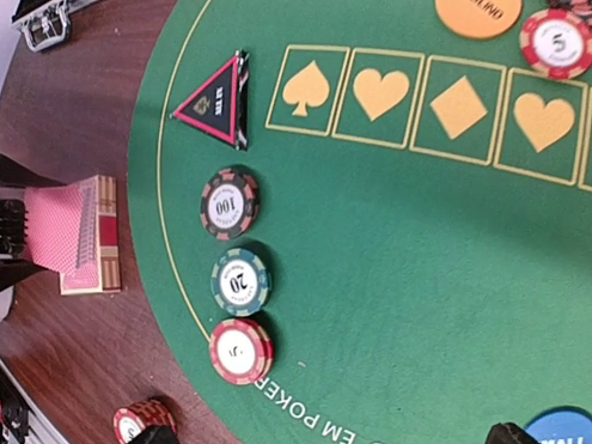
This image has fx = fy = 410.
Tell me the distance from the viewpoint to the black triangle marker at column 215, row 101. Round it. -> 10 in
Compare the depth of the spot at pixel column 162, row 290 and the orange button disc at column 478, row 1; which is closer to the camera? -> the orange button disc at column 478, row 1
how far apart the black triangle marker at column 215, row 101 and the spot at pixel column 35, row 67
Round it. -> 13 in
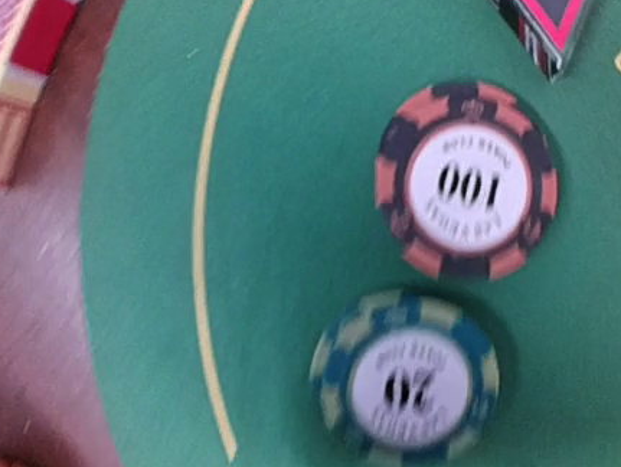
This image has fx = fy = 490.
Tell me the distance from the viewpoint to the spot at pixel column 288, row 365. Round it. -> 5 in
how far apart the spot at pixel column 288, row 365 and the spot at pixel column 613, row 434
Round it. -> 3 in
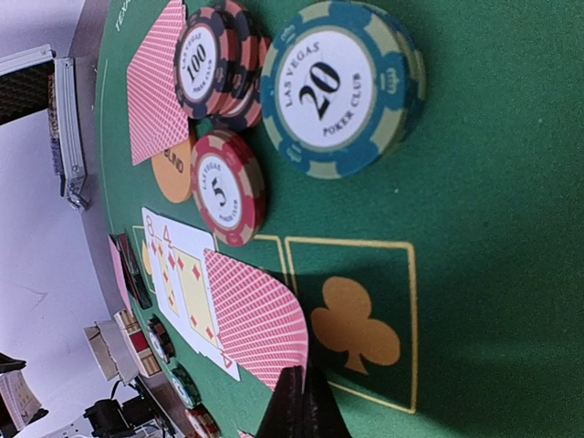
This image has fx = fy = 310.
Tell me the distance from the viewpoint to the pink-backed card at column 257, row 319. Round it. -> 5 in
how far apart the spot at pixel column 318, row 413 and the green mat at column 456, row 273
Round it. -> 2 in
